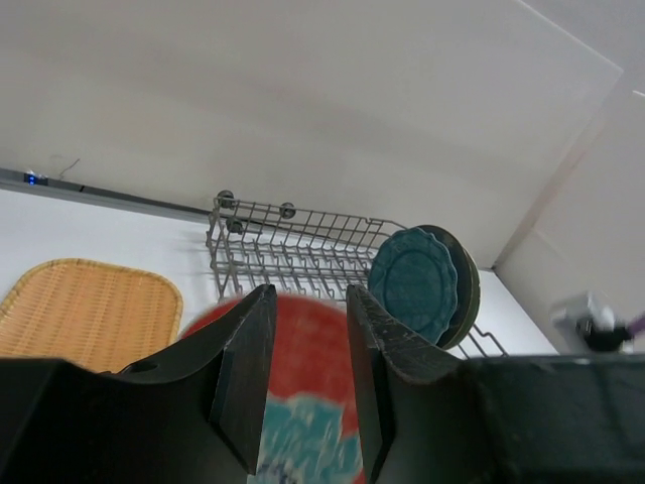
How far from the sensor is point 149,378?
6.3 cm

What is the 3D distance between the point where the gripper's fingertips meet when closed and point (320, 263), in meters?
0.644

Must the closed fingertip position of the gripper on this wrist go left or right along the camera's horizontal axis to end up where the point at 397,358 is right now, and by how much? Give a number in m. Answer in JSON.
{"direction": "right", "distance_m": 0.020}

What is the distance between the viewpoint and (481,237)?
40.99 inches

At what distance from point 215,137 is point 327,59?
237 mm

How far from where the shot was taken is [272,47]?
634 millimetres

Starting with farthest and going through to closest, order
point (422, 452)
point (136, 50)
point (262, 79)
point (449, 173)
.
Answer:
point (449, 173) → point (262, 79) → point (136, 50) → point (422, 452)

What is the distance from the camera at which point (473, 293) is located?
1.886 ft

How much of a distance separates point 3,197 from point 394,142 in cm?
68.3

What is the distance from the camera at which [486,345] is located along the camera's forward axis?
31.26 inches

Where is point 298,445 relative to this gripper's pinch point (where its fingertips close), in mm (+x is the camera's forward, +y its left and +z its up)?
(152, 14, -136)

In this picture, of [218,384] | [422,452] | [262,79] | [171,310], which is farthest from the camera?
[262,79]

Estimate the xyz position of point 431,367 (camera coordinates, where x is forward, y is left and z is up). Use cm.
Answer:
(7.2, -2.0, -2.2)

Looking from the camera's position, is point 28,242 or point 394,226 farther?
point 394,226

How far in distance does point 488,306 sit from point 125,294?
2.495 ft

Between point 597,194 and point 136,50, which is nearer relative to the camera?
point 136,50

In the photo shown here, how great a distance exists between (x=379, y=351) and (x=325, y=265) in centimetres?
70.8

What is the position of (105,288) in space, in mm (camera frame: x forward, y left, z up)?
(535, 301, -57)

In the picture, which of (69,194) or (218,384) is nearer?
(218,384)

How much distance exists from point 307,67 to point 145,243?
15.82 inches

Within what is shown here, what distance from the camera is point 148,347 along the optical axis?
48.9cm

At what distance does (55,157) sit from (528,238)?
1078 millimetres

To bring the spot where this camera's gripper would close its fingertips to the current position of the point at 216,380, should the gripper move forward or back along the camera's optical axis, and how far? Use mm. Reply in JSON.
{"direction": "back", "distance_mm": 76}

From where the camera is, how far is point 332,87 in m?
0.699

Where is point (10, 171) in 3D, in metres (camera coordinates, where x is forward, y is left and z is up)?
(0.648, 0.523, 0.125)

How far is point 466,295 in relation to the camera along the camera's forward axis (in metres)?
0.570

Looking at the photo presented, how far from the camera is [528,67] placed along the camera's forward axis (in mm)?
775
